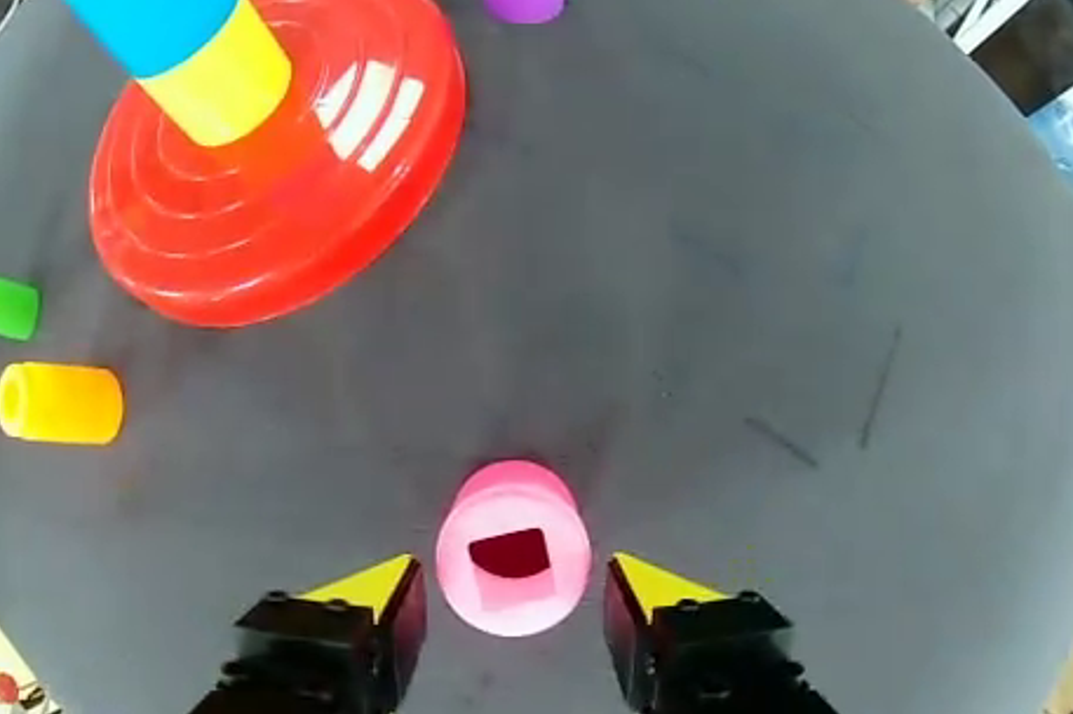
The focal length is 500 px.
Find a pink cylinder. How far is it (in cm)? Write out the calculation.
Pixel: (515, 541)
Edge pixels: (437, 548), (590, 548)
Apparent size = 590 - 437 = 153 px
True size ≈ 3.3 cm
Depth = focal length · true size / apparent size = 500 · 3.3 / 153 = 10.8 cm
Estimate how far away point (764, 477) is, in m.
0.16
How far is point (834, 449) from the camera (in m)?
0.16
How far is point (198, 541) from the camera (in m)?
0.15
